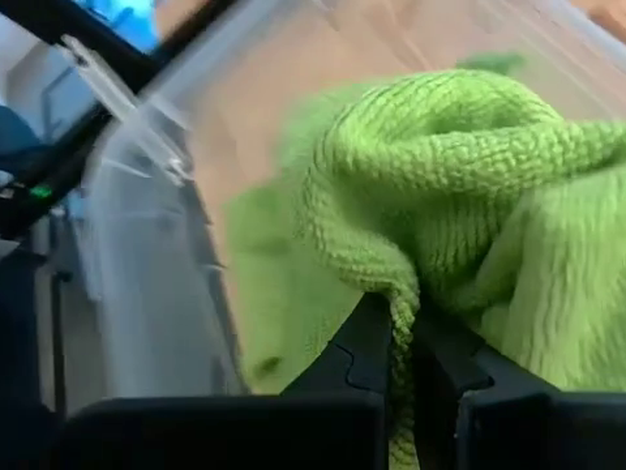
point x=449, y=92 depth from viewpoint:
4.0 in
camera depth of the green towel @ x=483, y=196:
3.5 in
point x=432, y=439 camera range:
2.9 in
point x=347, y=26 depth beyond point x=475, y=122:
11.0 in
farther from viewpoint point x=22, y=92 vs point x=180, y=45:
point x=22, y=92
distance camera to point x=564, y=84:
10.0 in
